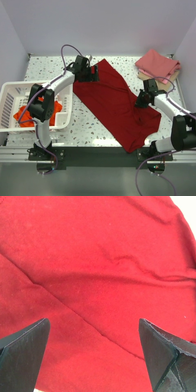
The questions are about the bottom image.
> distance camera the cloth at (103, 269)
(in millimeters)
The cloth at (103, 269) sits about 238 millimeters away.
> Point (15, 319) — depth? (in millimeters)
It's roughly 206 millimeters from the lens.
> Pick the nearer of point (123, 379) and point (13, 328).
Should be point (13, 328).
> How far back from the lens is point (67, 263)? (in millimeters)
That's 218 millimeters.
